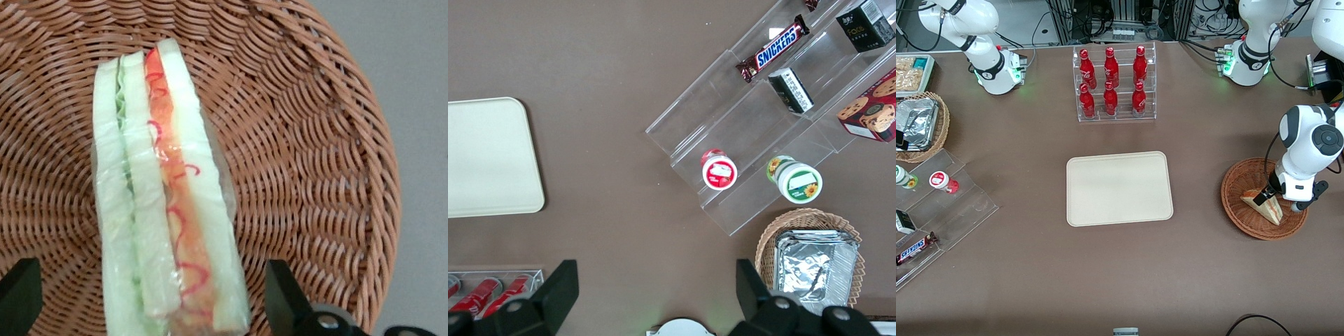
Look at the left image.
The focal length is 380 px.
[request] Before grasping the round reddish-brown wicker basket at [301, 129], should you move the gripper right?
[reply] yes
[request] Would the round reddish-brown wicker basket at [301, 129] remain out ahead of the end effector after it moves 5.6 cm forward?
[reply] yes
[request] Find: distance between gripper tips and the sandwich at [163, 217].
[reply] Something like 3.4 cm.
